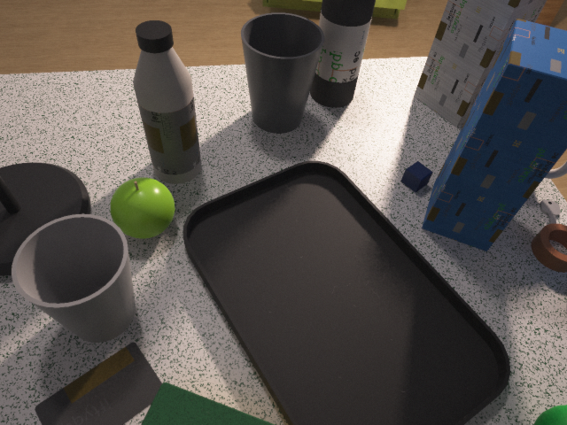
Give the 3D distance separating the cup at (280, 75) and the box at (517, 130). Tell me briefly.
It's about 0.240m.
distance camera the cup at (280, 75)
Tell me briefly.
0.478m or so.
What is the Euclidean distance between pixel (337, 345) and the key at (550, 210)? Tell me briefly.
My estimate is 0.301m.
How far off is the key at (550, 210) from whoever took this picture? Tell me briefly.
Looks like 0.504m.
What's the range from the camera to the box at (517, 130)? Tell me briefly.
It's about 0.354m away.
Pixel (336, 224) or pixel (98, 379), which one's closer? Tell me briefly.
It's pixel (98, 379).
